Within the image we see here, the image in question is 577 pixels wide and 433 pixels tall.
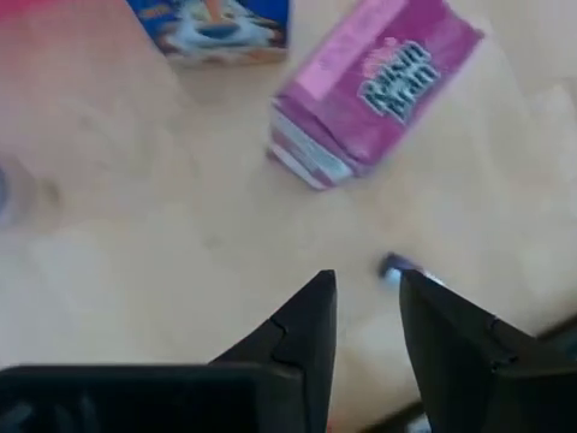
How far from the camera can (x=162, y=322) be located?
25.4 centimetres

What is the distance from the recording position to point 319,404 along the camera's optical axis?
7.2cm

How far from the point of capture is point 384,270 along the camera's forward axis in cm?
25.3

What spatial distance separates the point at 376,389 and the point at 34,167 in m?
0.26

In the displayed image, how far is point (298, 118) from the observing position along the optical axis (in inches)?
5.54

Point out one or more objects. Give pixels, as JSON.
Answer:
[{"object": "tiny bottle", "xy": [393, 267]}]

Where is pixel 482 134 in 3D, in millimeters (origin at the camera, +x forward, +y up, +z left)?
(253, 56, -132)

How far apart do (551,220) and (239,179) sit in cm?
21.6

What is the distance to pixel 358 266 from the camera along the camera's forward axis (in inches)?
9.96

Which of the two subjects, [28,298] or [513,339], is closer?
[513,339]

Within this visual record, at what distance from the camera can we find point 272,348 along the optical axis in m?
0.06

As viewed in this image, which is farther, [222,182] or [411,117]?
[222,182]

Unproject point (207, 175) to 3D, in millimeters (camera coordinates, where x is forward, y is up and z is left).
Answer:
(250, 26, 50)

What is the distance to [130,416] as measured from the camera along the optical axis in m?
0.04

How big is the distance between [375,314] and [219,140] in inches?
5.96

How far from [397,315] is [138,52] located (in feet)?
0.77

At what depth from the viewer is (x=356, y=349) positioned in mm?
254
